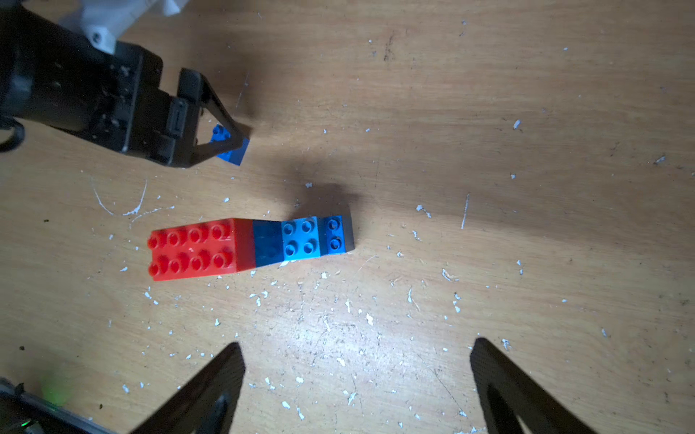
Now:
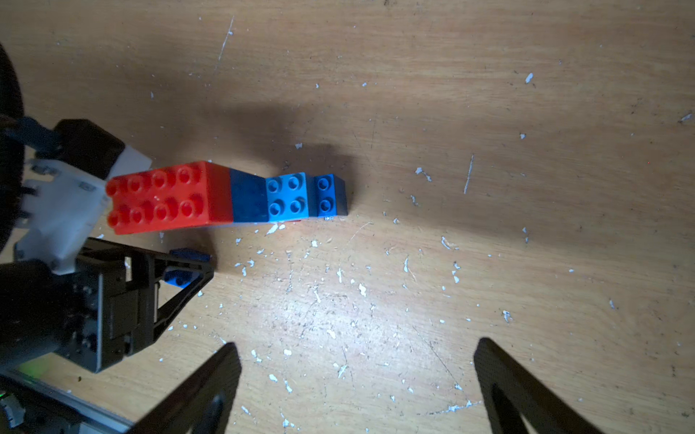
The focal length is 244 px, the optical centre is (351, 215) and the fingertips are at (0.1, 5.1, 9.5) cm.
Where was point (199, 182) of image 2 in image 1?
[228, 237]
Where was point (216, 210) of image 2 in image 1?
[242, 259]
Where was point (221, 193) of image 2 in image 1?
[246, 244]
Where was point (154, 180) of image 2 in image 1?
[190, 235]
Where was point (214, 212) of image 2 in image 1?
[240, 261]
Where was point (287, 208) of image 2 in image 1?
[301, 249]
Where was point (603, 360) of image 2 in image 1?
[599, 386]
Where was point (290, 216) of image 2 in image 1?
[303, 256]
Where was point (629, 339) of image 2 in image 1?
[622, 366]
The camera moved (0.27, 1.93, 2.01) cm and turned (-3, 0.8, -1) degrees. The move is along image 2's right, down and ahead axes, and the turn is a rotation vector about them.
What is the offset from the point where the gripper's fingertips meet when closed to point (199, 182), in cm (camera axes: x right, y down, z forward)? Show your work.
In image 1: (228, 237)
Lens distortion: small, but non-square pixels can throw off triangulation
Depth by eye ≈ 12.9 cm
Right of the camera ≈ -8.1 cm
Down from the camera ≈ -1.6 cm
From the fingertips = (right, down, depth) - fingertips = (-8.1, -1.6, 12.9) - (0.1, 5.1, 9.5) = (-8.2, -6.7, 3.4) cm
If I closed now, would that point be between the fingertips? no
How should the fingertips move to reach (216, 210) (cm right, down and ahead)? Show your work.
In image 1: (242, 259)
Lens distortion: small, but non-square pixels can throw off triangulation
Depth by eye ≈ 13.3 cm
Right of the camera = (x - centre x) · depth / focal length = (216 - 351) · 13.3 / 244 = -7.4 cm
Down from the camera = (y - centre y) · depth / focal length = (210 - 215) · 13.3 / 244 = -0.3 cm
From the fingertips = (right, down, depth) - fingertips = (-7.4, -0.3, 13.3) - (0.1, 5.1, 9.5) = (-7.5, -5.4, 3.8) cm
If I closed now, would that point be between the fingertips? no
